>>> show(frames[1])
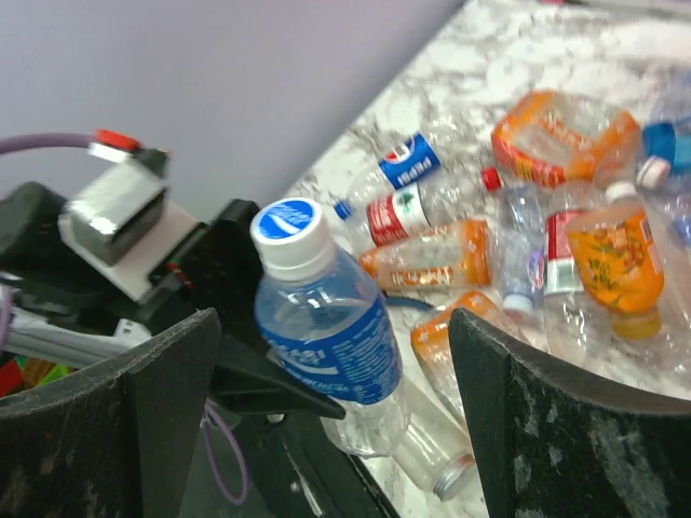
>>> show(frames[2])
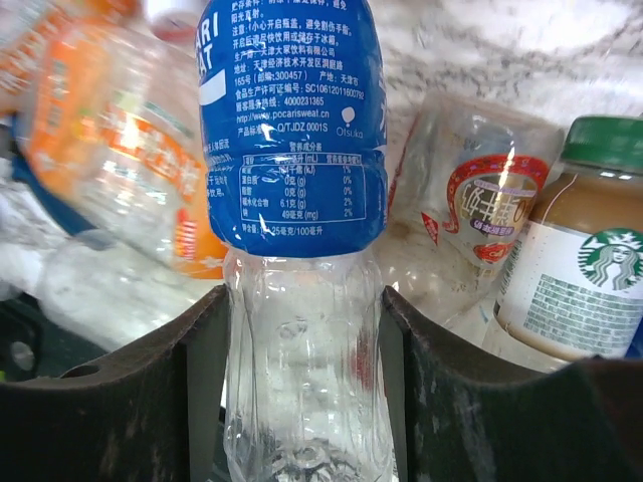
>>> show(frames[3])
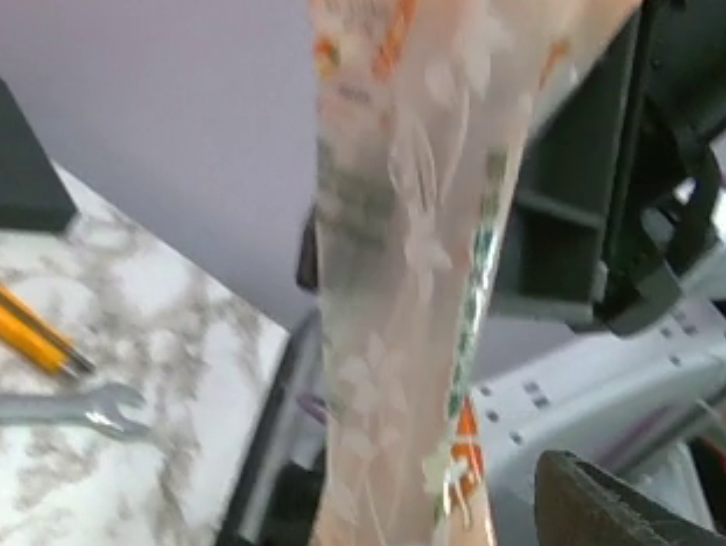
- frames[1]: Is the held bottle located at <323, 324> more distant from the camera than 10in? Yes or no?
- No
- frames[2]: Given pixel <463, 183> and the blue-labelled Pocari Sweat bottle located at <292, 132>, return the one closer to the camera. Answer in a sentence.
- The blue-labelled Pocari Sweat bottle located at <292, 132> is closer to the camera.
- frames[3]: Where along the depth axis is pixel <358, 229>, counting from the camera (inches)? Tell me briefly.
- Depth: 6.2in.
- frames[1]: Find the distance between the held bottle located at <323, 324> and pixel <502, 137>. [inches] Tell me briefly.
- roughly 17.8in
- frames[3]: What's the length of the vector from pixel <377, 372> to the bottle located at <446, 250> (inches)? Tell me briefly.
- Approximately 0.9in.
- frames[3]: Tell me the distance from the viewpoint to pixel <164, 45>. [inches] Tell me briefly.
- 29.2in or so.
